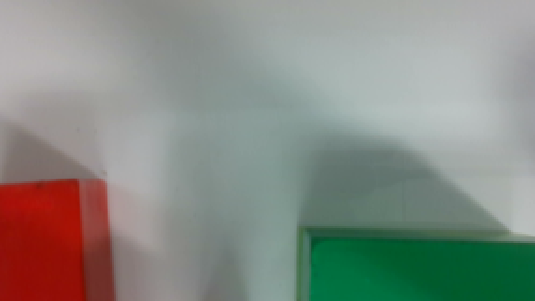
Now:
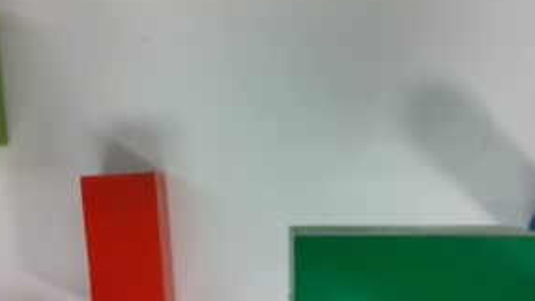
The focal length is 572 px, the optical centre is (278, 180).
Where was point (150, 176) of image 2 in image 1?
[71, 187]
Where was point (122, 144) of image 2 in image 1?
[35, 134]
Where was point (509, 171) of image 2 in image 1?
out of view
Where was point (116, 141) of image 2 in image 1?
[26, 128]
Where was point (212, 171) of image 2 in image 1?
[182, 178]
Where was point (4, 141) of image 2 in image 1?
out of view
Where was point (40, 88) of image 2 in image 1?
out of view
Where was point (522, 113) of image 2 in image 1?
out of view
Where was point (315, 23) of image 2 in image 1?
out of view
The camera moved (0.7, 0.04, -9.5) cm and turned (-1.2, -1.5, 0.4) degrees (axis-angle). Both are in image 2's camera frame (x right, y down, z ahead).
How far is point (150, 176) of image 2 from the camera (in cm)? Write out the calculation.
Match in image 1: (71, 187)
Lens distortion: small
With the camera's turn undone = (71, 187) rotated by (1.2, 1.5, -0.4) degrees = (88, 176)
Disparity in x = 88 - 150 = -62 px
Pixels from centre = 88 - 278 = -190 px
Depth = (focal length * move right - pixels from centre * move ahead) / disparity = (572 * 0.7 - (-190) * (-9.5)) / (-62) = (400.4 - 1805) / (-62) = -1404.6 / (-62) = 22.7 cm
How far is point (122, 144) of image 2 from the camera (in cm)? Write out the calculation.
Match in image 1: (35, 134)
Lens distortion: small
With the camera's turn undone = (35, 134) rotated by (1.2, 1.5, -0.4) degrees = (52, 124)
Disparity in x = 52 - 122 = -70 px
Pixels from centre = 52 - 278 = -226 px
Depth = (focal length * move right - pixels from centre * move ahead) / disparity = (572 * 0.7 - (-226) * (-9.5)) / (-70) = (400.4 - 2147) / (-70) = -1746.6 / (-70) = 25.0 cm
